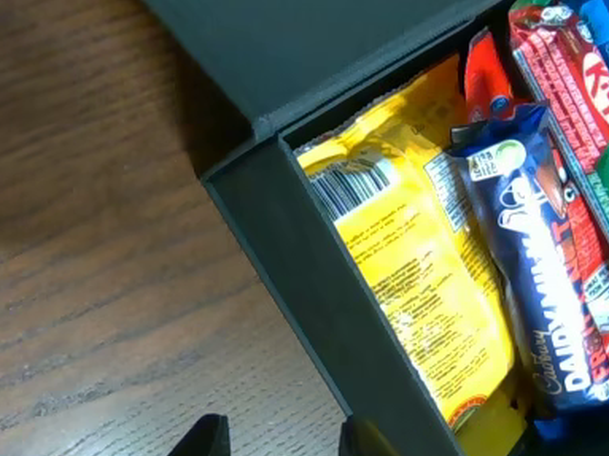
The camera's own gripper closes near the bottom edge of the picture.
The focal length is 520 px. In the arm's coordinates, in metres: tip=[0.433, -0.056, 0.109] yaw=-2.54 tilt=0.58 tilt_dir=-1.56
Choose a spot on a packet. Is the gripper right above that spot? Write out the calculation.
Packet: pixel (377, 167)
Going straight down, the gripper lands at: (174, 345)
Gap right in the picture: about 0.065 m
Gap up in the picture: about 0.070 m
Picture right, in the arm's axes = (cos(yaw), sin(yaw)) = (cos(-2.54), sin(-2.54)) = (-0.824, -0.566)
Picture up, in the arm's axes = (-sin(yaw), cos(yaw)) = (0.566, -0.824)
Move = gap right * picture right + gap up * picture up = 0.065 * (-0.824, -0.566) + 0.070 * (0.566, -0.824) = (-0.014, -0.094) m
Target = tip + move = (0.433, -0.056) + (-0.014, -0.094) = (0.419, -0.150) m
Length of the move = sqrt((-0.014)^2 + (-0.094)^2) = 0.095 m
Lined up (within 0.02 m)? 0.095 >= 0.02, so no
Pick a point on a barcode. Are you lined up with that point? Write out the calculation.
Barcode: pixel (342, 188)
Going straight down, the gripper lands at: (174, 345)
Gap right in the picture: about 0.051 m
Gap up in the picture: about 0.061 m
Picture right, in the arm's axes = (cos(yaw), sin(yaw)) = (cos(-2.54), sin(-2.54)) = (-0.824, -0.566)
Picture up, in the arm's axes = (-sin(yaw), cos(yaw)) = (0.566, -0.824)
Move = gap right * picture right + gap up * picture up = 0.051 * (-0.824, -0.566) + 0.061 * (0.566, -0.824) = (-0.007, -0.079) m
Target = tip + move = (0.433, -0.056) + (-0.007, -0.079) = (0.426, -0.135) m
Length of the move = sqrt((-0.007)^2 + (-0.079)^2) = 0.079 m
Lined up (within 0.02 m)? 0.079 >= 0.02, so no
